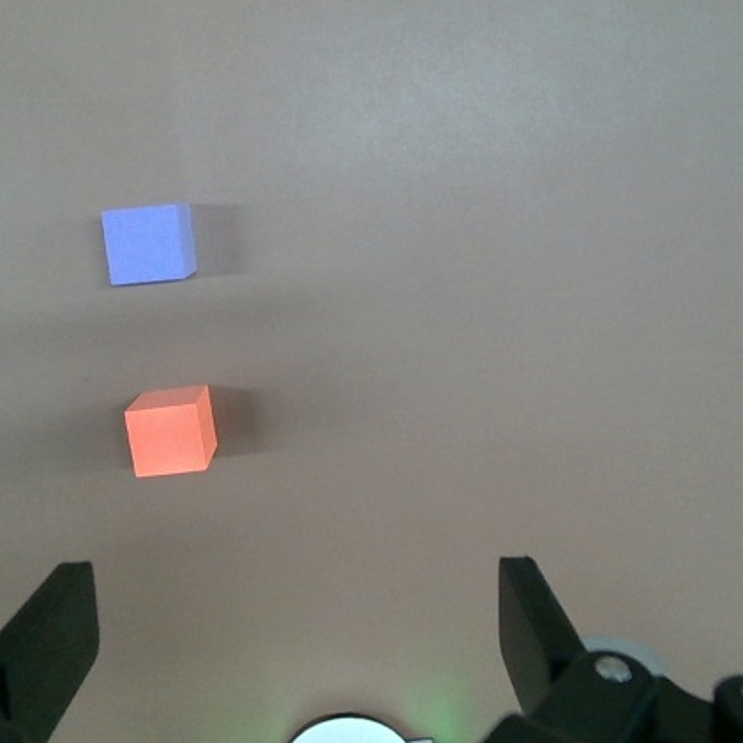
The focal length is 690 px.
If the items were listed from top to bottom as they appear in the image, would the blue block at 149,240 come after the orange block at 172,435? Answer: no
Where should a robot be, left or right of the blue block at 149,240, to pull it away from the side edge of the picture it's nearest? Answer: right
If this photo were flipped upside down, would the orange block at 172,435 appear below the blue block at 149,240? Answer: no
